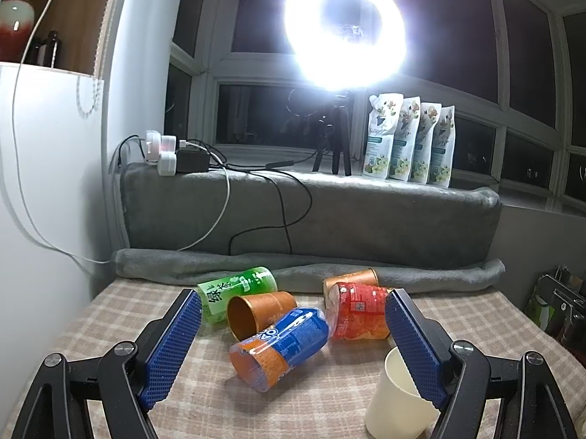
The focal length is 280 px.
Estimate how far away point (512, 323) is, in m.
0.38
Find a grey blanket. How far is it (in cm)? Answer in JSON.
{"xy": [165, 267], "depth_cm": 45.8}
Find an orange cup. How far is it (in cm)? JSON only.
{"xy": [255, 311], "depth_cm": 32.8}
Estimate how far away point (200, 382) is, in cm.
27.0
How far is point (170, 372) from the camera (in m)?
0.08
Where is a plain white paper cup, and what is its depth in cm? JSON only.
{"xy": [397, 416], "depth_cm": 18.5}
